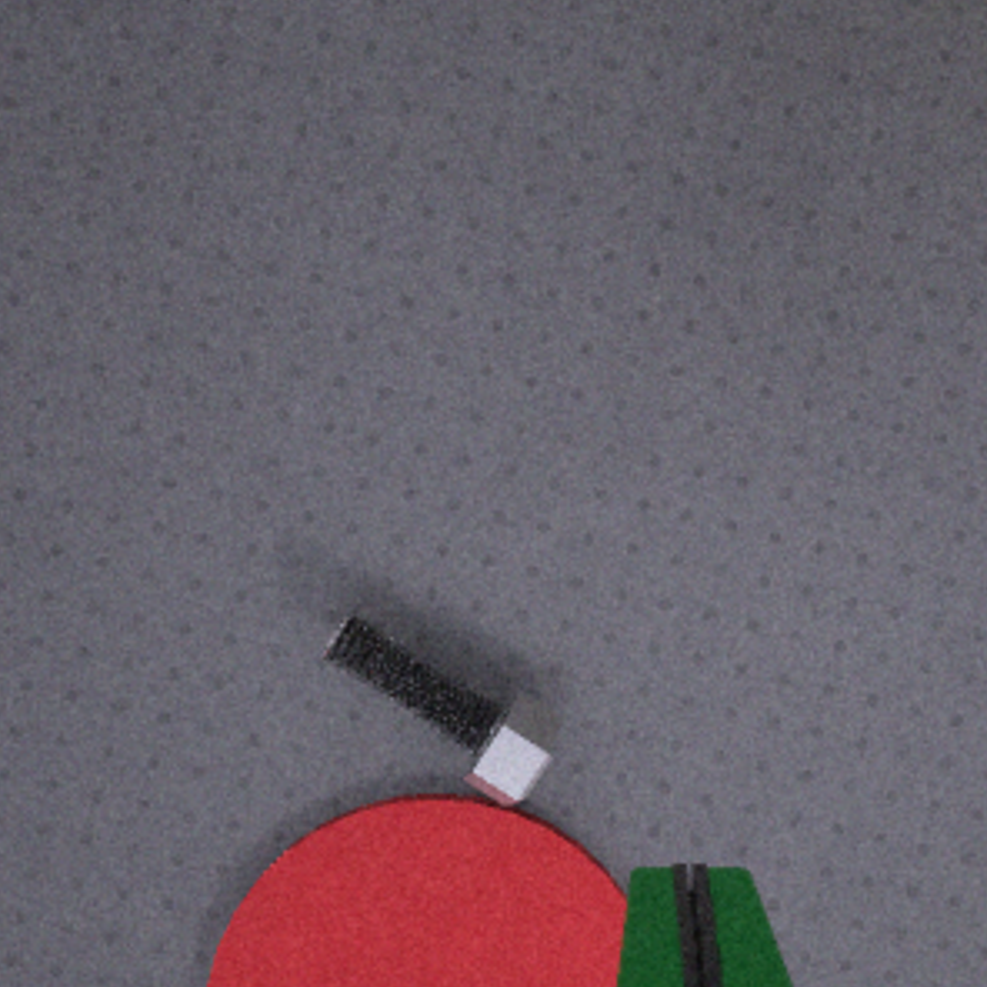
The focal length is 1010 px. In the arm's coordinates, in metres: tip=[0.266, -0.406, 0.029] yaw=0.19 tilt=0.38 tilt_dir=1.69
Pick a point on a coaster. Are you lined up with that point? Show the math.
Coaster: at (418, 975)
Spot straight below the gripper: (634, 683)
Offset right in the picture: about -0.044 m
Offset up in the picture: about -0.060 m
Picture right, in the arm's axes = (cos(yaw), sin(yaw)) = (cos(0.19), sin(0.19)) = (0.982, 0.189)
Picture up, in the arm's axes = (-sin(yaw), cos(yaw)) = (-0.189, 0.982)
Move = offset right * picture right + offset up * picture up = -0.044 * (0.982, 0.189) + (-0.060) * (-0.189, 0.982) = (-0.032, -0.067) m
Target = tip + move = (0.266, -0.406) + (-0.032, -0.067) = (0.234, -0.473) m
Distance to move = sqrt((-0.032)^2 + (-0.067)^2) = 0.074 m
Lined up (within 0.02 m)? 0.074 >= 0.02, so no
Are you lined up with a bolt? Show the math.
Bolt: at (488, 728)
Spot straight below the gripper: (634, 683)
Offset right in the picture: about -0.030 m
Offset up in the picture: about -0.006 m
Picture right, in the arm's axes = (cos(yaw), sin(yaw)) = (cos(0.19), sin(0.19)) = (0.982, 0.189)
Picture up, in the arm's axes = (-sin(yaw), cos(yaw)) = (-0.189, 0.982)
Move = offset right * picture right + offset up * picture up = -0.030 * (0.982, 0.189) + (-0.006) * (-0.189, 0.982) = (-0.028, -0.012) m
Target = tip + move = (0.266, -0.406) + (-0.028, -0.012) = (0.238, -0.418) m
Distance to move = sqrt((-0.028)^2 + (-0.012)^2) = 0.030 m
Lined up (within 0.02 m)? 0.030 >= 0.02, so no
